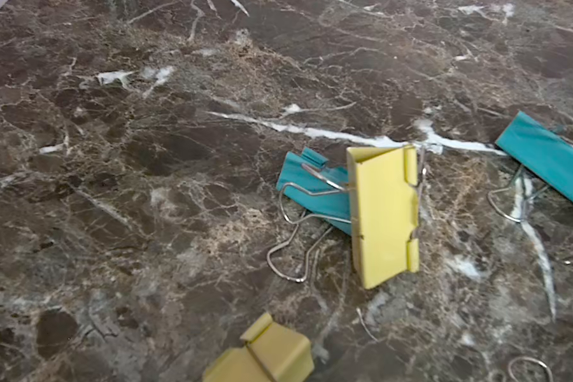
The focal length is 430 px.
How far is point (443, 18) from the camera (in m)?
0.30
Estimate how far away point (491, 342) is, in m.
0.17
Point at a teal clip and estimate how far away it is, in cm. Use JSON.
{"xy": [538, 149], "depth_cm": 22.2}
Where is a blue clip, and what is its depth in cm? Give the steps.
Location: (330, 205)
Opposite edges: (308, 210), (333, 167)
Size in the image = sqrt((333 - 308)^2 + (210 - 167)^2) = 50 px
Physical size ≈ 2.3 cm
Depth = focal length * physical size / size in the image = 430 * 2.3 / 50 = 19.8 cm
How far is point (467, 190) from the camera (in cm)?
21.8
